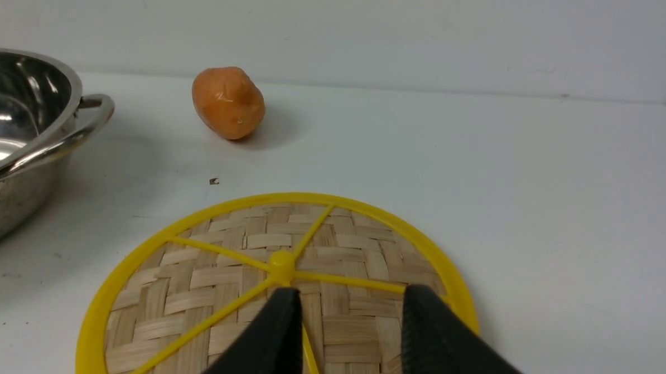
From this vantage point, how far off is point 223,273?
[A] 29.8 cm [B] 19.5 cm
A
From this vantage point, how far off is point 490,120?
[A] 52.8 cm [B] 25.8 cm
A
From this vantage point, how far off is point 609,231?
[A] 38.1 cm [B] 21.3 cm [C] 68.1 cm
A
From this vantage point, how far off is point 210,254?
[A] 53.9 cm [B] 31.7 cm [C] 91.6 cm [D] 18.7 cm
B
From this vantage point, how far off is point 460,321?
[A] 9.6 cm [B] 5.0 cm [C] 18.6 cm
A
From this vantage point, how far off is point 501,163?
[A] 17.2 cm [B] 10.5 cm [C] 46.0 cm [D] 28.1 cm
C
